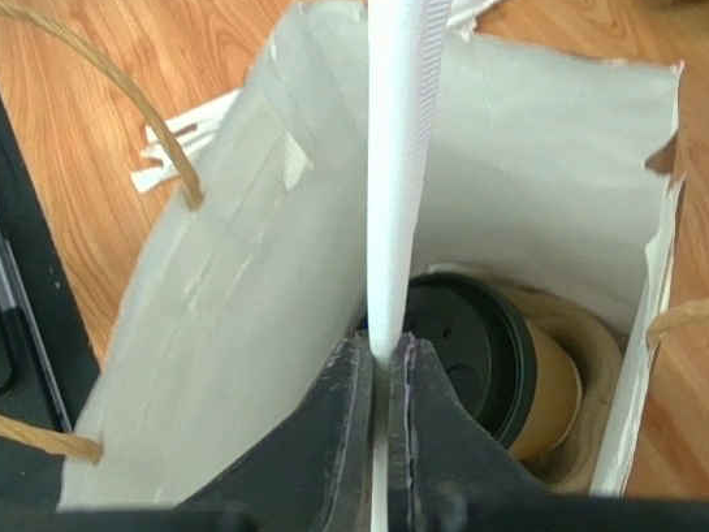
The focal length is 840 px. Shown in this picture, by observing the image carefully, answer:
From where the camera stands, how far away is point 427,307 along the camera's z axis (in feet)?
1.154

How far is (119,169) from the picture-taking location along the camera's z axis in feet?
1.891

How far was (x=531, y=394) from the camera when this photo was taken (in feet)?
1.096

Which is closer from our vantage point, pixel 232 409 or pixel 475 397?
pixel 232 409

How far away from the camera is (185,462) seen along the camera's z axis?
0.266 metres

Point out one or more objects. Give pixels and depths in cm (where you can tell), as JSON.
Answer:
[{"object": "paper-wrapped straw", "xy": [406, 89]}, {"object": "takeout coffee", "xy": [492, 363], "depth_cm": 33.1}]

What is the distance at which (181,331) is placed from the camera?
252 mm

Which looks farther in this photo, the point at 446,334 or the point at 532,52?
the point at 446,334

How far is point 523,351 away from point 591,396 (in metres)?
0.089

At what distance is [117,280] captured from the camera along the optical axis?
0.544 m

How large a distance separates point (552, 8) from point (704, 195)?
6.31 inches

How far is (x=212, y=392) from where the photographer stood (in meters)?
0.279

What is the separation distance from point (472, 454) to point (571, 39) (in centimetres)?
48.2

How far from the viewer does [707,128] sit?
0.483m

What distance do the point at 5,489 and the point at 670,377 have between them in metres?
0.390

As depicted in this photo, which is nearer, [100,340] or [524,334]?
[524,334]

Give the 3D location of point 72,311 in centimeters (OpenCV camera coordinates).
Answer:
(-18.2, 3.0, 54.9)

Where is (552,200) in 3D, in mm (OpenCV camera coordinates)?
(73, -24, 305)
